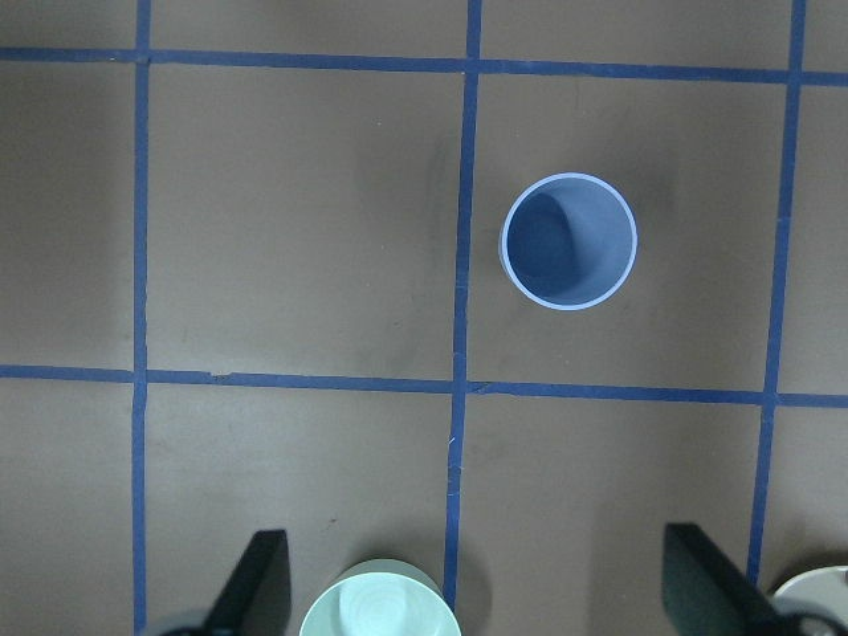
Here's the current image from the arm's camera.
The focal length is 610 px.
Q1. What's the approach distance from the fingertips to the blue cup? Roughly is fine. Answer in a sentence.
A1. Only counting the approach direction, the blue cup is forward of the fingertip plane by 302 millimetres.

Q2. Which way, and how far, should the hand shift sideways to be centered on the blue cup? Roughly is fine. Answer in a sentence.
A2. Relative to the jaws, the side-to-side position of the blue cup is 93 millimetres to the right.

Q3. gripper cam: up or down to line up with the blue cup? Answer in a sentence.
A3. For pointing at the blue cup, the required shift in the wrist image is up.

